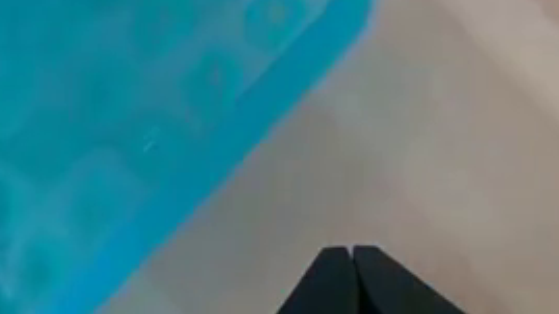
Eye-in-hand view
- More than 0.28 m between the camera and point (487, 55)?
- Nope
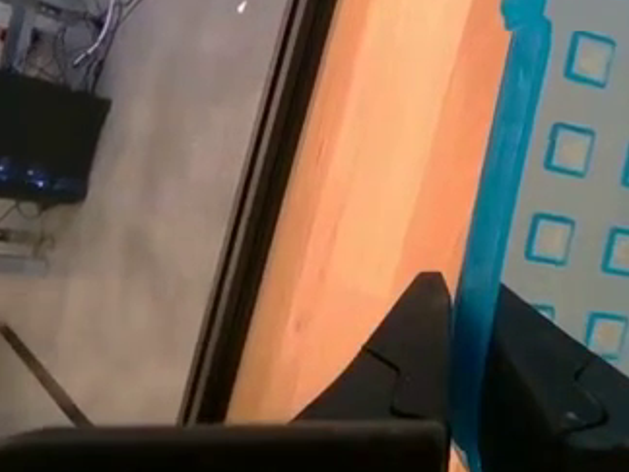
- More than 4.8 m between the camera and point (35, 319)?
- Nope
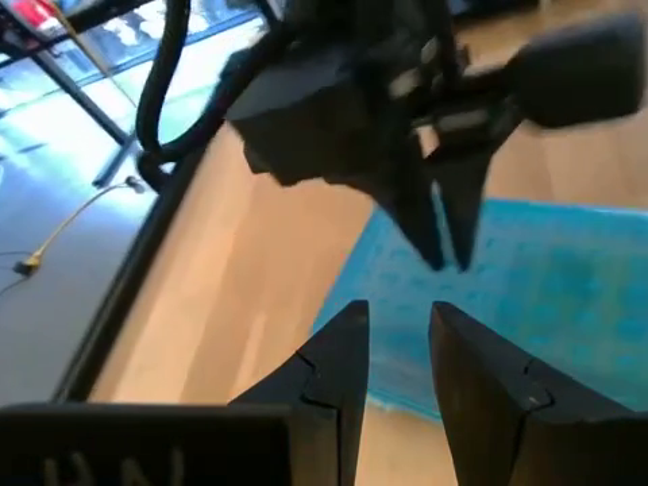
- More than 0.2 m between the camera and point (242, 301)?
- Yep
